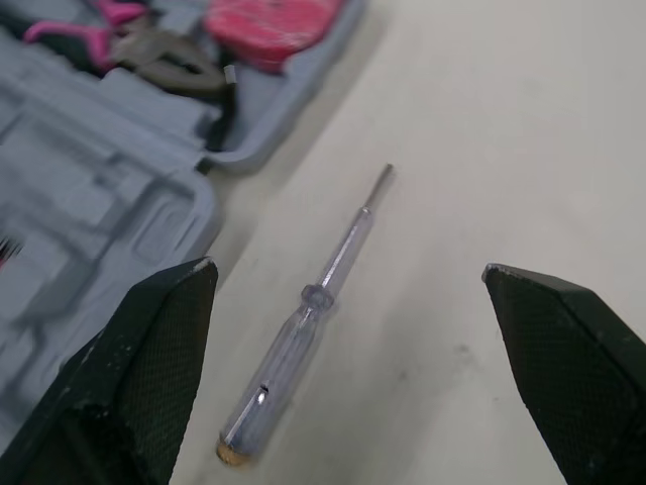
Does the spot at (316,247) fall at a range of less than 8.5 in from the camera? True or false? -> true
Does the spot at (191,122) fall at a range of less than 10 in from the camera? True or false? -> true
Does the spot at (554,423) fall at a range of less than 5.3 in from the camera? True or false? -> true
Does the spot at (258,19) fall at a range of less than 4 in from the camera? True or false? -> false
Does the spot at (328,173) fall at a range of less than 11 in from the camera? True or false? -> true
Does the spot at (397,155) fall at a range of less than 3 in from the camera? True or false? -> false
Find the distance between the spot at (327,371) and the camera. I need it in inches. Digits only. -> 5.9
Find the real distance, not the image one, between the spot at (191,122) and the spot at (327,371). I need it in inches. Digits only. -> 4.7
